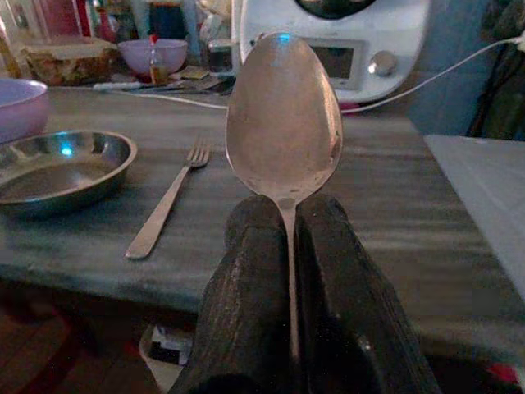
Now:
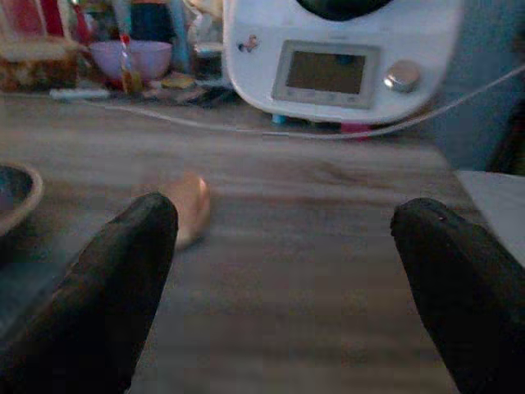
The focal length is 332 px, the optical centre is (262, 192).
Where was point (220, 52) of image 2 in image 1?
[230, 47]
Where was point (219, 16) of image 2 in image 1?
[228, 17]
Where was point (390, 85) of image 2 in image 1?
[373, 71]
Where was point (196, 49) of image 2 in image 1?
[210, 45]
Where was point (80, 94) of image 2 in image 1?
[118, 86]
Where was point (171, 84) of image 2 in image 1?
[189, 76]
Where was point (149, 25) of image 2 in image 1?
[166, 25]
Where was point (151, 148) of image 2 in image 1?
[189, 125]
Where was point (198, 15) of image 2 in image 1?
[209, 15]
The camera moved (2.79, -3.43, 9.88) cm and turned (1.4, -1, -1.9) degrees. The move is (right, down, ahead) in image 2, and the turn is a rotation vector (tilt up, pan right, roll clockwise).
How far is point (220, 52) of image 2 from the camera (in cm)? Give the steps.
Match in image 1: (230, 47)
Lens distortion: small
With the camera's turn undone = (230, 47) rotated by (-1.4, 1, 1.9) degrees = (241, 56)
Parallax in x = 241 − 220 = 21 px
Pixels from centre = 241 − 262 = -21 px
Depth = (focal length × move right − pixels from centre × move ahead) / parallax = (332 × 2.79 − (-21) × 9.88) / 21 = (926.28 − (-207.48)) / 21 = 1133.76 / 21 = 54.0 cm
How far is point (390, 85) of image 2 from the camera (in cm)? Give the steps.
Match in image 1: (373, 71)
Lens distortion: small
With the camera's turn undone = (373, 71) rotated by (-1.4, 1, 1.9) degrees = (382, 83)
Parallax in x = 382 − 390 = -8 px, too small to triangulate
Depth by eye ≈ 35.3 cm
